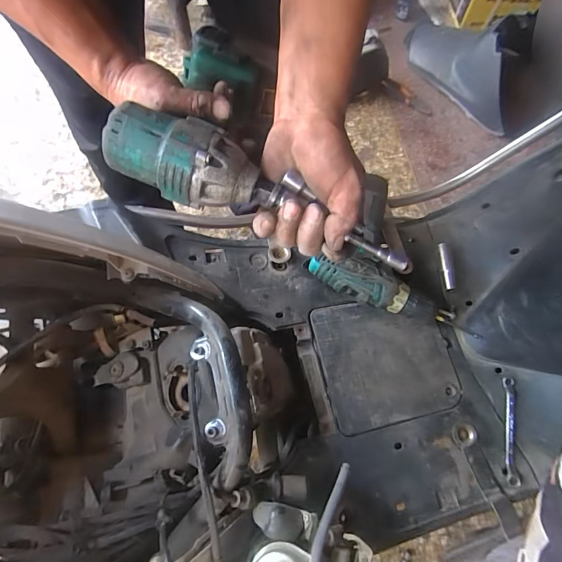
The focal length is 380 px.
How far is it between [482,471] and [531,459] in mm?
81

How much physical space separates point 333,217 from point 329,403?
0.937 ft

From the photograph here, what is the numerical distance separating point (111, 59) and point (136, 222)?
206mm

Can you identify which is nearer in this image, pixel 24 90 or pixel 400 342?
pixel 400 342

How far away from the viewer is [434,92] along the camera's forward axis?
1119 millimetres

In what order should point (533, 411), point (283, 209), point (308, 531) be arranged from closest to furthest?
point (283, 209), point (308, 531), point (533, 411)

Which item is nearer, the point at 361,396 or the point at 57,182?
the point at 361,396

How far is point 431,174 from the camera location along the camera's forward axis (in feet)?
3.36

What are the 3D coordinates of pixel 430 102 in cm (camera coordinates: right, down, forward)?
(43.6, -52.3, 111.4)

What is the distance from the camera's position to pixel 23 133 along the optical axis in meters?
1.05

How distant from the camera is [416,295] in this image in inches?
20.86

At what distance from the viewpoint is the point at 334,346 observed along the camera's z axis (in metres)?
0.53

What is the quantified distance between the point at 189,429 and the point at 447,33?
1.27 meters

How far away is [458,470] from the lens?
1.627ft

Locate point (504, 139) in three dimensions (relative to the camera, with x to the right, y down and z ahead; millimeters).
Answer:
(638, -403, 1086)

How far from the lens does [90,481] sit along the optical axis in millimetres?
429

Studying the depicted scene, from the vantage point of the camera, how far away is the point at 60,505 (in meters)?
0.41

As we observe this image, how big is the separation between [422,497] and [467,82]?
1064 mm

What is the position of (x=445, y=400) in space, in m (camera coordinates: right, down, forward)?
(0.227, 0.165, 0.526)

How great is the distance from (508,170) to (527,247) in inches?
5.21

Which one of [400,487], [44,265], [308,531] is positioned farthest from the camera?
[400,487]

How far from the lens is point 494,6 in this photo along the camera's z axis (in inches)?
44.55
